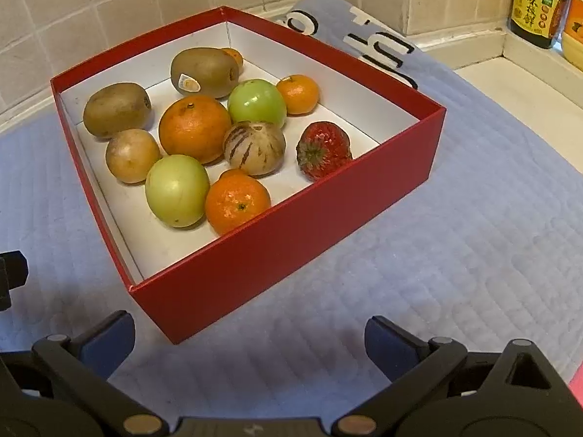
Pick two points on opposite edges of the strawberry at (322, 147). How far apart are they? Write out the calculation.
Physical span ≈ 4.1 cm
Endpoints: (297, 160), (347, 135)
Apparent span = sqrt((347 - 297)^2 + (160 - 135)^2) = 56 px
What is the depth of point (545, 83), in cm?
38.1
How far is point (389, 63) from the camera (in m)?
0.352
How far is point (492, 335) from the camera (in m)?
0.180
